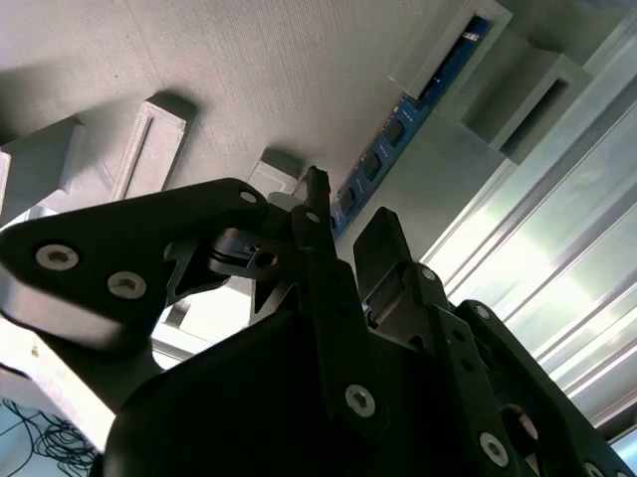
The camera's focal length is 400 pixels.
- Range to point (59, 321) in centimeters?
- about 6.4 centimeters
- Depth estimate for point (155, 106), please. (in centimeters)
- about 14.3 centimeters
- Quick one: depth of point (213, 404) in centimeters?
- about 6.0 centimeters
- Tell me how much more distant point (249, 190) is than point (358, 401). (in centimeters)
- about 5.2 centimeters
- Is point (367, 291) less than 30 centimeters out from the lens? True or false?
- true
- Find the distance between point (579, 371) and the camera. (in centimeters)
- about 24.2 centimeters
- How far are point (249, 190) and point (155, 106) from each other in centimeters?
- about 5.7 centimeters
